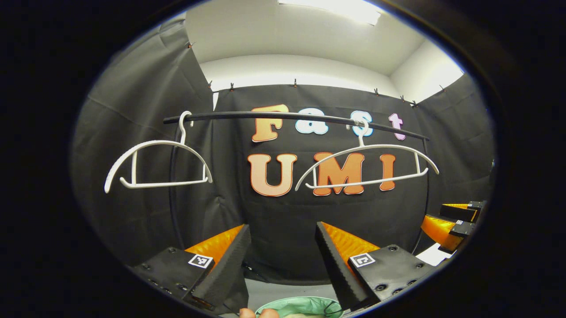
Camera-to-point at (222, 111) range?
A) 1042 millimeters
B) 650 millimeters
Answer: A)
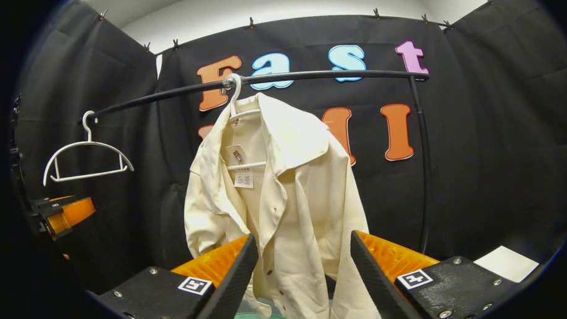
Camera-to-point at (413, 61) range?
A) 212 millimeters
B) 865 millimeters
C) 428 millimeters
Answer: B)
